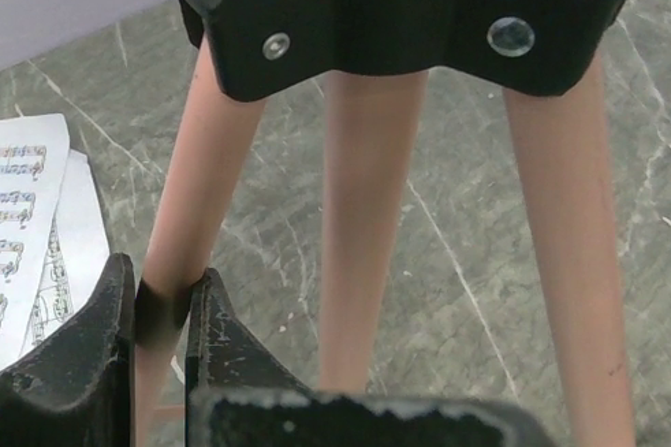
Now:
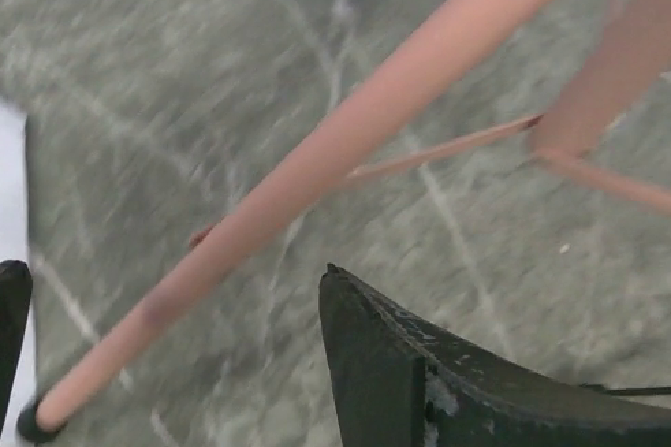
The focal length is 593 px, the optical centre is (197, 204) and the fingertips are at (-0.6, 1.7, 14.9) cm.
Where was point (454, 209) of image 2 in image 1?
[485, 310]
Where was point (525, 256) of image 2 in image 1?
[546, 352]
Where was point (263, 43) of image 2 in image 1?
[333, 169]
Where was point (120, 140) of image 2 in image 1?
[218, 232]
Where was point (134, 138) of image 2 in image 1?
[228, 232]
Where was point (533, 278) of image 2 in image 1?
[553, 370]
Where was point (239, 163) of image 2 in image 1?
[310, 258]
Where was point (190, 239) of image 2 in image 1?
[270, 314]
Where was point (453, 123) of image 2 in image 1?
[485, 242]
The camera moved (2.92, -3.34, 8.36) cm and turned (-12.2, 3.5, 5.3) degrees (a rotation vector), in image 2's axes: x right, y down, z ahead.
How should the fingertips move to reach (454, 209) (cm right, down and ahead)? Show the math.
Same point in image 1: (485, 310)
Lens distortion: small
With the camera's turn undone = (485, 310) rotated by (12.2, -3.5, -5.3) degrees = (441, 157)
Disparity in y = 157 - 209 = -52 px
Pixels from centre = 157 - 204 = -47 px
Depth = (focal length * move down - pixels from centre * move ahead) / disparity = (593 * (-3.34) - (-47) * 8.36) / (-52) = (-1980.62 - (-392.92)) / (-52) = -1587.7 / (-52) = 30.5 cm
Right of the camera = (x - centre x) * depth / focal length = (454 - 197) * 30.5 / 593 = 13.2 cm
Down from the camera = (y - centre y) * depth / focal length = (209 - 204) * 30.5 / 593 = 0.3 cm
Offset = (right, down, depth) - fingertips = (13.2, 0.3, 30.5) - (-0.6, 1.7, 14.9) = (13.8, -1.4, 15.6) cm
Between the fingers? no
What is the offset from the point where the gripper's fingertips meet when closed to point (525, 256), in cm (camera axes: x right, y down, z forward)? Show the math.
Same point in image 1: (546, 352)
Lens distortion: small
With the camera's turn undone = (546, 352) rotated by (12.2, -3.5, -5.3) degrees = (497, 191)
Disparity in y = 191 - 256 = -65 px
Pixels from centre = 191 - 204 = -13 px
Depth = (focal length * move down - pixels from centre * move ahead) / disparity = (593 * (-3.34) - (-13) * 8.36) / (-65) = (-1980.62 - (-108.68)) / (-65) = -1871.94 / (-65) = 28.8 cm
Right of the camera: about 16.1 cm
Down from the camera: about 2.5 cm
Offset = (right, down, depth) - fingertips = (16.1, 2.5, 28.8) - (-0.6, 1.7, 14.9) = (16.7, 0.8, 13.9) cm
Between the fingers? no
